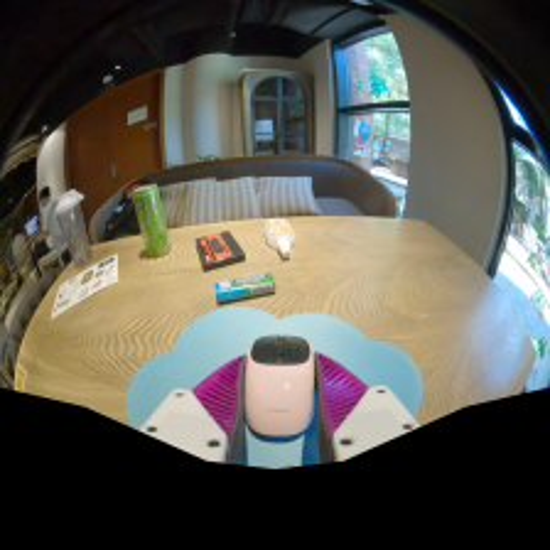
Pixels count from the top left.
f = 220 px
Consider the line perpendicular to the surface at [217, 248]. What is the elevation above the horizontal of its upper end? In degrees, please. 89
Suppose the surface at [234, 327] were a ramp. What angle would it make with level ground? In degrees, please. 1
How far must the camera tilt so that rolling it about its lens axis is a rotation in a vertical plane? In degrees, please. 35
